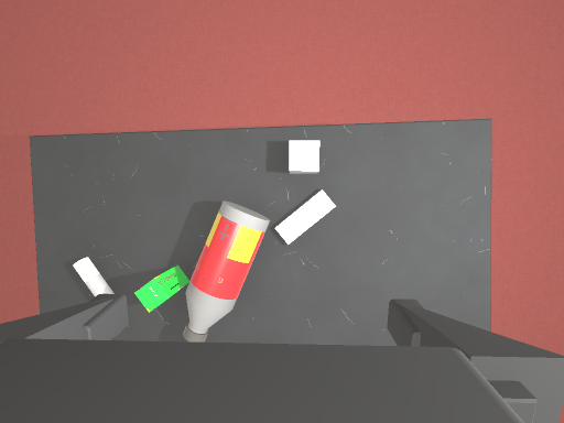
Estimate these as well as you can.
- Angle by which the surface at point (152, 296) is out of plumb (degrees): 90
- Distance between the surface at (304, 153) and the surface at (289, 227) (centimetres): 10.0
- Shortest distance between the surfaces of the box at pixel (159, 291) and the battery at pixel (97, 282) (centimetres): 6.6
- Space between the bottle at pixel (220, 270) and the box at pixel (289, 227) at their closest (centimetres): 1.4
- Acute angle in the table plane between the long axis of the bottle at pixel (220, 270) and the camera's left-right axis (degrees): 67
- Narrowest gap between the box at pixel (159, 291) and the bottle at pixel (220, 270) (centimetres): 0.7
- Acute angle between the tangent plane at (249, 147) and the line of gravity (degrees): 90
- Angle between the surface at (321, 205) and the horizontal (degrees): 0
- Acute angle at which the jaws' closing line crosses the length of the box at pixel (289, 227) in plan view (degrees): 40
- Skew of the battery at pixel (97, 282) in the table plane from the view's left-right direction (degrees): 55
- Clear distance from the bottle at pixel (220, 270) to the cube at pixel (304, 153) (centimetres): 6.7
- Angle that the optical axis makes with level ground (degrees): 86
